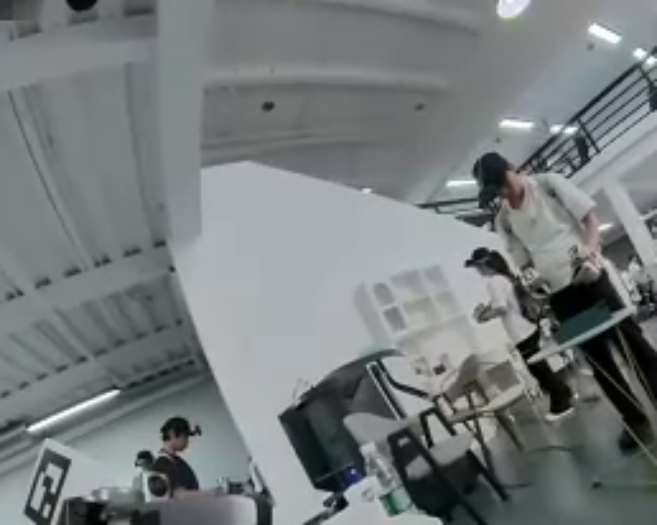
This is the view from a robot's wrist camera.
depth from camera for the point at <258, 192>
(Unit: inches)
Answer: 153 inches
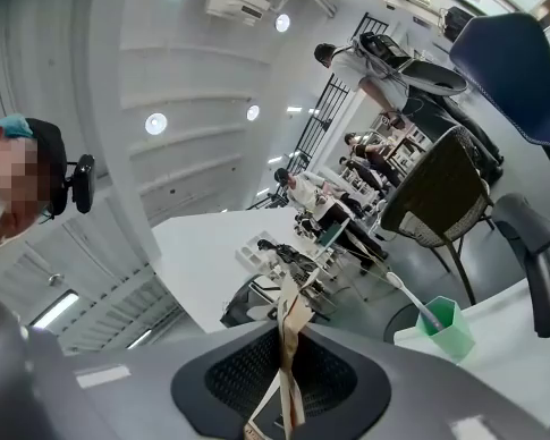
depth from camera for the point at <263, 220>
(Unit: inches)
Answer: 174 inches
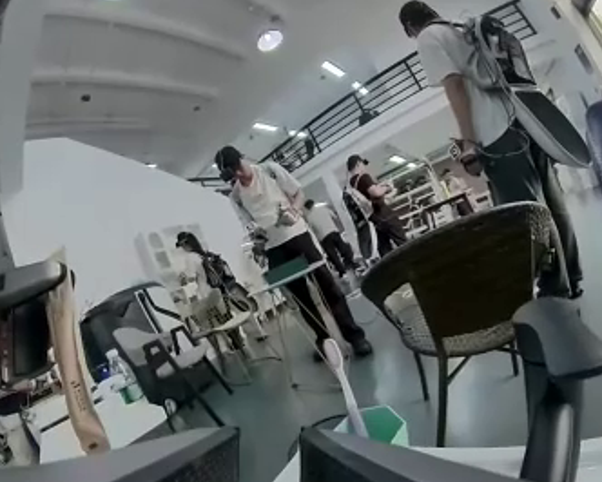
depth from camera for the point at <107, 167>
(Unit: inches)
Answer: 122 inches
